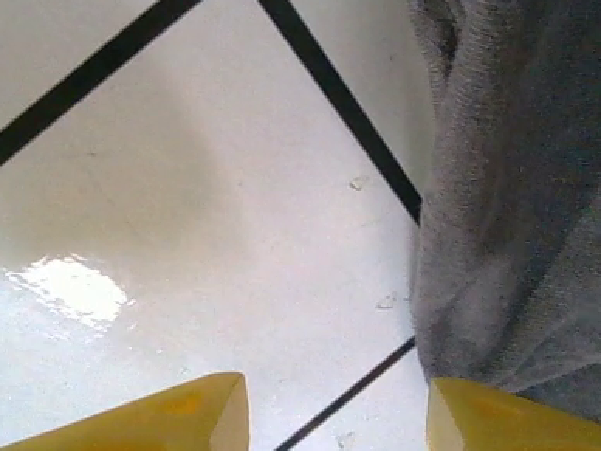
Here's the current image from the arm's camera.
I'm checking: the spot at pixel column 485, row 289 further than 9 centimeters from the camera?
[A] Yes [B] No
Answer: [A] Yes
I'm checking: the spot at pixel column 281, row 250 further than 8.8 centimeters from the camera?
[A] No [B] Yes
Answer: [B] Yes
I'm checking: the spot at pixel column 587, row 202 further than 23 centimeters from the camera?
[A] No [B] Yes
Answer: [A] No
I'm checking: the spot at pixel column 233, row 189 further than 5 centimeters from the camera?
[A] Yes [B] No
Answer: [A] Yes
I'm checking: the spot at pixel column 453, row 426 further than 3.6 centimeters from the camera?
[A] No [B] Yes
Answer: [B] Yes
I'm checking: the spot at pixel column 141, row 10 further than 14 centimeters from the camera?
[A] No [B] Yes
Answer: [A] No
